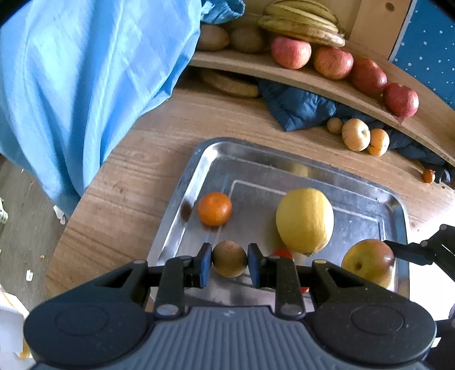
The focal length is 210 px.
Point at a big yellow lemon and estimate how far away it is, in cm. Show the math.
Position in the image: (305, 211)
Edges: (304, 188), (304, 254)
Span in the image = 254 − 188 = 66 px
Actual span ≈ 5.8 cm
Depth = focal length × actual span ÷ span in the image = 210 × 5.8 ÷ 66 = 18.5 cm
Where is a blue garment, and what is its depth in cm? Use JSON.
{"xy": [84, 67], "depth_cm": 16.3}
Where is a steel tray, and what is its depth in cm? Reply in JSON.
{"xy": [255, 175], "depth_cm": 24.3}
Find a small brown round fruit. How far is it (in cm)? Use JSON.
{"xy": [228, 255], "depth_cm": 13.3}
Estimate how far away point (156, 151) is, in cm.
25.1
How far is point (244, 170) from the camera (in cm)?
24.5
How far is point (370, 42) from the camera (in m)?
0.239
